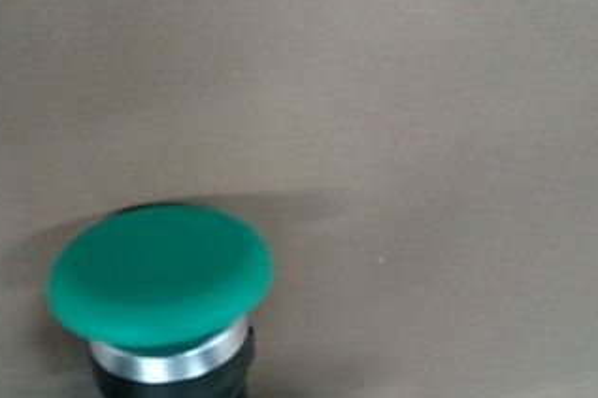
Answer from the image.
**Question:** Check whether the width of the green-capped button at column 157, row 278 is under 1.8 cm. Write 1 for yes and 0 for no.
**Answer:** 0

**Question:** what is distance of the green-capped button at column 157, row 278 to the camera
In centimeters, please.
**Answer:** It's about 12.3 cm away.

